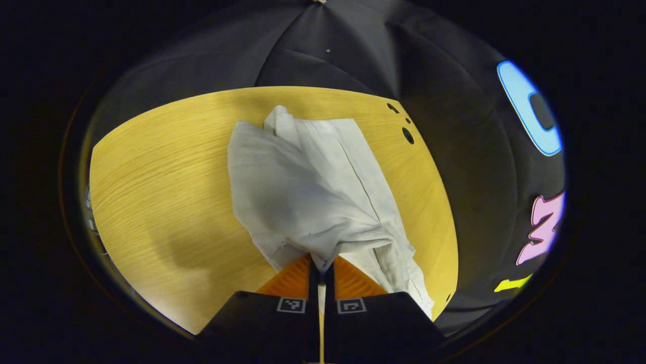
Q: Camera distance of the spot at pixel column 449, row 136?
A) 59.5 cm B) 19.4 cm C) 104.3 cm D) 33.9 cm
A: D) 33.9 cm
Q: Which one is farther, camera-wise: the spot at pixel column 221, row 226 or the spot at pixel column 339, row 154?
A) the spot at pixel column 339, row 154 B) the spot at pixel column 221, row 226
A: A) the spot at pixel column 339, row 154
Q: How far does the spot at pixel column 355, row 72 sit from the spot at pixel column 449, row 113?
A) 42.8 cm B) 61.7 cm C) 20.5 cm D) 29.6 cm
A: D) 29.6 cm
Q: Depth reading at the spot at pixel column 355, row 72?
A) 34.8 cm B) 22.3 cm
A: A) 34.8 cm
